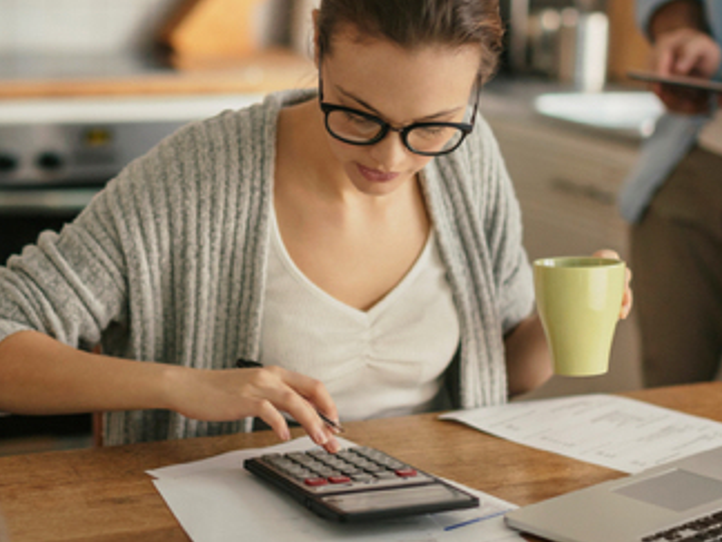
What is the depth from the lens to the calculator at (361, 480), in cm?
98.9
